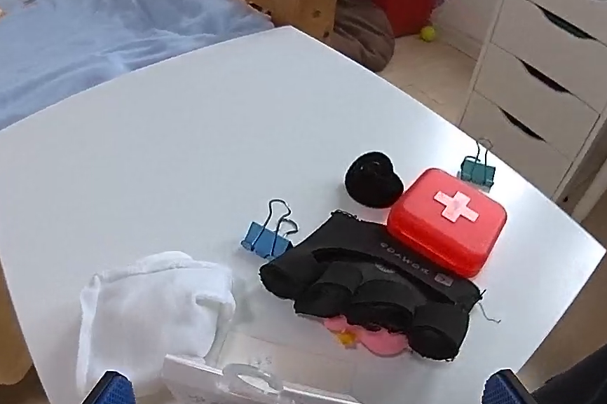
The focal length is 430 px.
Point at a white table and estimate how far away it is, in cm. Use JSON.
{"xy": [192, 135], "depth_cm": 29.7}
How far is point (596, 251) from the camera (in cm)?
26.7
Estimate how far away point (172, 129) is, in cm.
30.0
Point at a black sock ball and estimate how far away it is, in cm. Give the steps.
Location: (374, 177)
Edges: (355, 201), (392, 164)
Size in the image = √((392 − 355)² + (201 − 164)²) = 52 px
Physical size ≈ 3.3 cm
Depth = focal length × physical size ÷ size in the image = 430 × 3.3 ÷ 52 = 27.3 cm
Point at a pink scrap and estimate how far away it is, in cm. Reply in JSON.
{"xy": [364, 335], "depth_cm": 19.8}
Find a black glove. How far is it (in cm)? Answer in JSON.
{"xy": [374, 286], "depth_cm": 19.5}
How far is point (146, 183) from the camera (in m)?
0.265
